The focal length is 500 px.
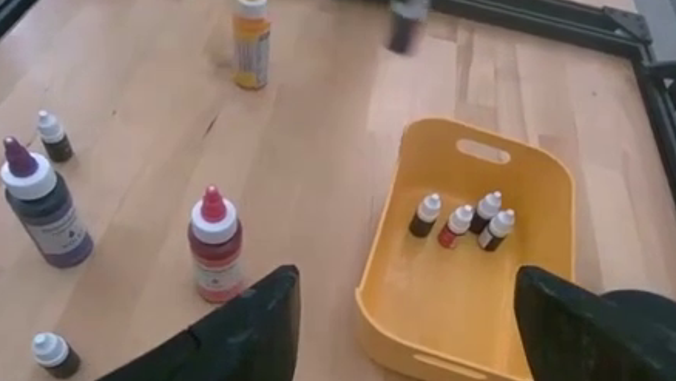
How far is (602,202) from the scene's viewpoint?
1.639ft

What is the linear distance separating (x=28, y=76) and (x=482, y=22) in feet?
1.749

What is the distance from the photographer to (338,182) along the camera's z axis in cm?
46.4

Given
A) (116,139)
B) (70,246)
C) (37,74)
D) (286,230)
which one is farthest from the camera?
(37,74)

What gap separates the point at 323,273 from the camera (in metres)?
0.403

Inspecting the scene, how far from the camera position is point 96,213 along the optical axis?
1.331 ft

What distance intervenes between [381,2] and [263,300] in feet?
2.082

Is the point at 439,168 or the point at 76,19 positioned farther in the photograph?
the point at 76,19

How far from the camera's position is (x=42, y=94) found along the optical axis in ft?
1.559

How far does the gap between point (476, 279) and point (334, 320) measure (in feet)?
0.421

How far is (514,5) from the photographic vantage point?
68.1 cm

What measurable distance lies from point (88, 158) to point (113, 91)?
0.085 metres

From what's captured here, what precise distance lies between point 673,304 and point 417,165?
0.245 m

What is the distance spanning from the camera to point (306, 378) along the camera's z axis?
1.146 ft

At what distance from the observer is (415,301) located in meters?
0.398

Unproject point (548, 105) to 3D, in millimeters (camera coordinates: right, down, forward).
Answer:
(247, -99, 582)

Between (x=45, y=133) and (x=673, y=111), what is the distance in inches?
26.31

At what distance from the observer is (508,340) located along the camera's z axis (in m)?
0.386

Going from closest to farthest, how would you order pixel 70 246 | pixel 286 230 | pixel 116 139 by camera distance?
pixel 70 246 → pixel 286 230 → pixel 116 139

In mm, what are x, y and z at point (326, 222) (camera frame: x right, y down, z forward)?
(-10, 28, 434)

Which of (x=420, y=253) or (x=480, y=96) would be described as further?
(x=480, y=96)

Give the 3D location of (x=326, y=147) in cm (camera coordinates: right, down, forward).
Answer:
(-1.1, -4.1, 48.7)

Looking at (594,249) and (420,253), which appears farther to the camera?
(594,249)
